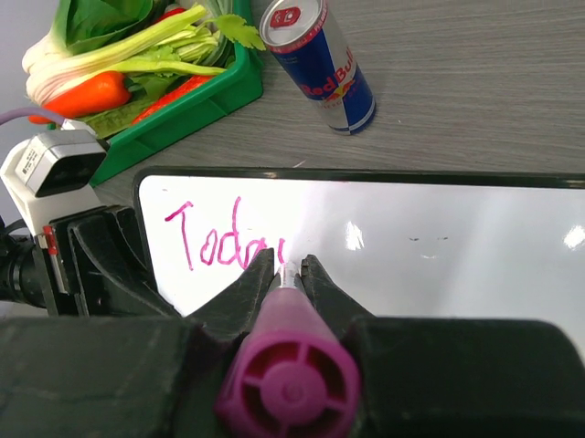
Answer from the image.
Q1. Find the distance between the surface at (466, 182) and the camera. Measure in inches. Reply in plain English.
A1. Seen from the camera, the surface at (466, 182) lies at a depth of 6.0in.

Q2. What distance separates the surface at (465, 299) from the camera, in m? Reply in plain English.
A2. Seen from the camera, the surface at (465, 299) lies at a depth of 0.166m.

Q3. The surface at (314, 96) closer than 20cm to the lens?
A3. No

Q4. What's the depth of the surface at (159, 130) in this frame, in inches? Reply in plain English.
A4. The camera is separated from the surface at (159, 130) by 17.3in.

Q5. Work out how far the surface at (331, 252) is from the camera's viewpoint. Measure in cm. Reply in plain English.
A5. The depth of the surface at (331, 252) is 18.9cm.

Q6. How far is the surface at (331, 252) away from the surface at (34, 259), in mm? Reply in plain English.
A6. From the surface at (331, 252) to the surface at (34, 259) it is 202mm.

